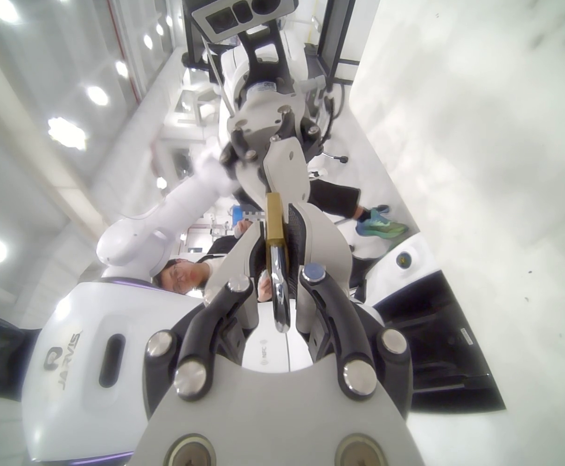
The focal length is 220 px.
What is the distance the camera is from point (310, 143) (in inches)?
6.97

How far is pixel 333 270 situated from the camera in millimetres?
91

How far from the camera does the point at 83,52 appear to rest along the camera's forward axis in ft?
9.186

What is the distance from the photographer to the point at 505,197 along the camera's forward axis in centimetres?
17.9

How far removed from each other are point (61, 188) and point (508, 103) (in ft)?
11.684

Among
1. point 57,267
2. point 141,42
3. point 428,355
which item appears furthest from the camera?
point 141,42

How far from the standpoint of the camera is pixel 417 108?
0.905 ft

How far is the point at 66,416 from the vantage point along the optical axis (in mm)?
260

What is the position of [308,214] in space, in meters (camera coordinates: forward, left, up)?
(0.108, -0.012, 0.009)

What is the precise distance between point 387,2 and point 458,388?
0.830 metres

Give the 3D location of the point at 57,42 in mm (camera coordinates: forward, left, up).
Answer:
(2409, 2810, 2374)

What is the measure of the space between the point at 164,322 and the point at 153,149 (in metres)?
4.652

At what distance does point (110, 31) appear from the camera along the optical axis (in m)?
3.160

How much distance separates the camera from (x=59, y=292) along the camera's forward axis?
100.23 inches

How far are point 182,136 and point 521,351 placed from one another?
506.8 cm

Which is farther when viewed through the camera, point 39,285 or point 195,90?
point 195,90

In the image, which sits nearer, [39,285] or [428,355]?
[428,355]

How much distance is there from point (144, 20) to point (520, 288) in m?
5.830

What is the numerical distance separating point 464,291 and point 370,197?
1.348m

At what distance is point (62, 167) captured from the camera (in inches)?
90.78

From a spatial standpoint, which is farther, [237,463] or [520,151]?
[520,151]

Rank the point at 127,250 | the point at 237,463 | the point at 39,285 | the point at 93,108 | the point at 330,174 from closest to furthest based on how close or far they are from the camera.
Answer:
the point at 237,463
the point at 127,250
the point at 330,174
the point at 39,285
the point at 93,108

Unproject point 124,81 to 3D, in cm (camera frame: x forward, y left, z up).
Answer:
(361.4, 272.0, 260.1)
